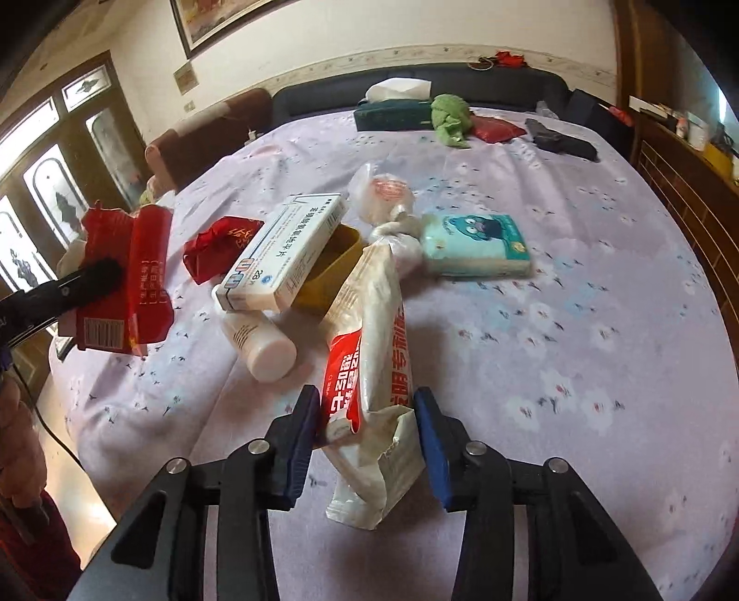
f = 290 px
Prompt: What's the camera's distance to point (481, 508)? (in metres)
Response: ~0.051 m.

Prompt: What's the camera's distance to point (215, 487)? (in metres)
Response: ~0.061 m.

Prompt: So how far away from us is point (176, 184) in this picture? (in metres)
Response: ~1.241 m.

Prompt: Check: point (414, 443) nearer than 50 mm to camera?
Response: Nope.

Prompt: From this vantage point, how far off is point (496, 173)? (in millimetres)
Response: ~272 mm.

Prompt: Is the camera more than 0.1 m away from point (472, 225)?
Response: Yep.

